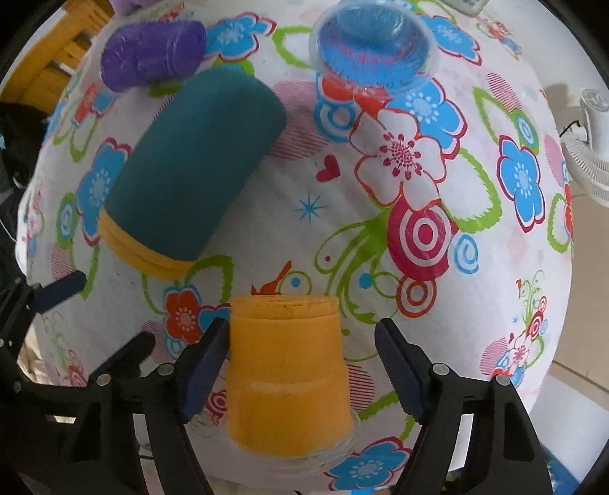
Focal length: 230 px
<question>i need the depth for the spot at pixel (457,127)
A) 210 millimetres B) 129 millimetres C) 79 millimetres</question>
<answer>B</answer>
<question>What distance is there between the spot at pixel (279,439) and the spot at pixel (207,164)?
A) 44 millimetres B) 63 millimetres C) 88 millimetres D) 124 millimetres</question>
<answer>D</answer>
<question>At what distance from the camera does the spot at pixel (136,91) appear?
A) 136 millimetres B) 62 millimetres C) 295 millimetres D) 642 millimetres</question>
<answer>A</answer>
